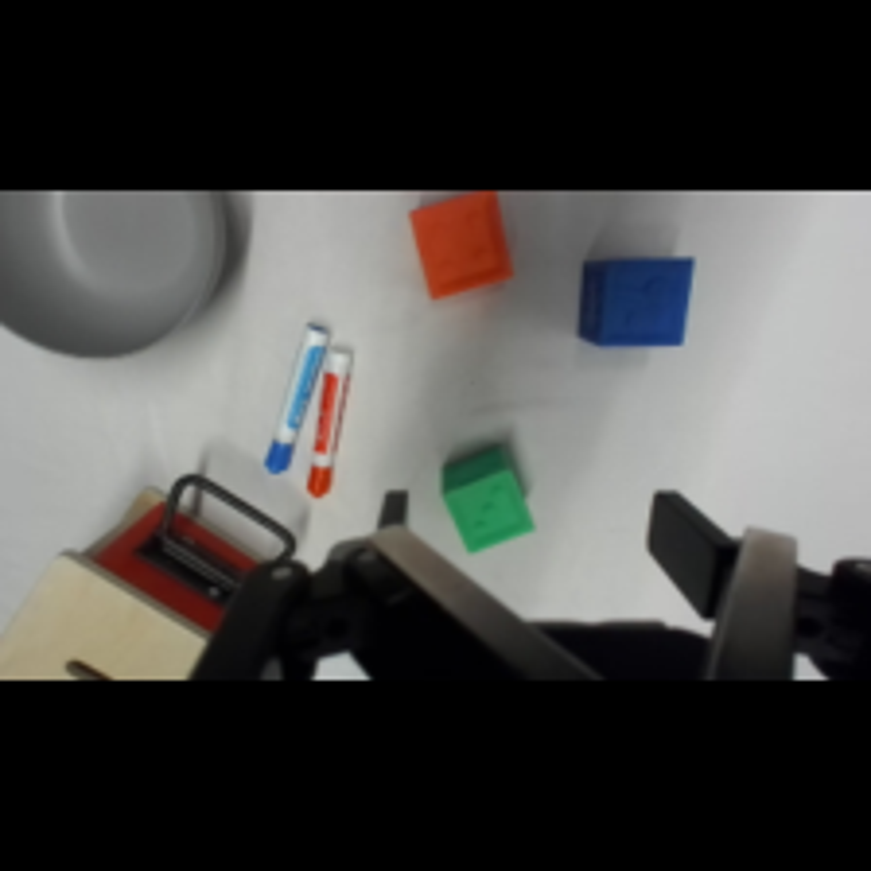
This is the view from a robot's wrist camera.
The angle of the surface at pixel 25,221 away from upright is 55°.
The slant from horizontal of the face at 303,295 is 0°.
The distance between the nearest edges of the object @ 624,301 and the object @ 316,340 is 0.182 meters.
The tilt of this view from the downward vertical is 16°.
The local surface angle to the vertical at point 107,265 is 87°.
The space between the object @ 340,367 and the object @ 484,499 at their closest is 0.086 meters.
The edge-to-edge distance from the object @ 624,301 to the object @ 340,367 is 0.166 meters.
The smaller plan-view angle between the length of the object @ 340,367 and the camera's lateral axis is 77°.
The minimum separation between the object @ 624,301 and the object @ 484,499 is 0.098 meters.
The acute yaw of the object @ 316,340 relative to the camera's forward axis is 21°.
